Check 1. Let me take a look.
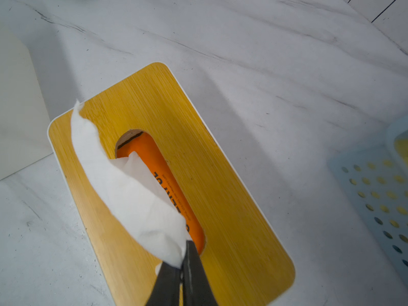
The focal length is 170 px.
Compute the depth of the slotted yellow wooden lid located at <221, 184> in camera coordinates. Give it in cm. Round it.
14
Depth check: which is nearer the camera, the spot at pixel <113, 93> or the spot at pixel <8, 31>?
spot at pixel <113, 93>
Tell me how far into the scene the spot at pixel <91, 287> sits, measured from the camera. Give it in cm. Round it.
19
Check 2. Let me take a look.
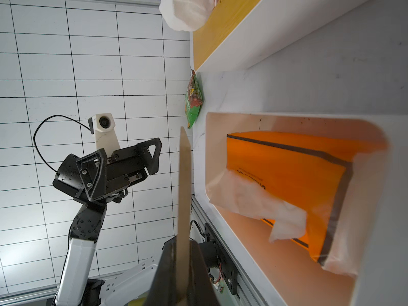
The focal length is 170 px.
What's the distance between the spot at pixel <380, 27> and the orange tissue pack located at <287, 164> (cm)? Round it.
13
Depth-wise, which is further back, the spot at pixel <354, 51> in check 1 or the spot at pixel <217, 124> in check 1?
spot at pixel <354, 51> in check 1
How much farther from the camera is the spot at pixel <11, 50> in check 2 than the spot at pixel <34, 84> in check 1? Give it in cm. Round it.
27
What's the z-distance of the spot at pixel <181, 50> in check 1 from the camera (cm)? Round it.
28
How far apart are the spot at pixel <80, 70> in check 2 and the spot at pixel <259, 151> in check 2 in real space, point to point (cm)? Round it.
72
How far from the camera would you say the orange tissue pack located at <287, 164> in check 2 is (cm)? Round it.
14
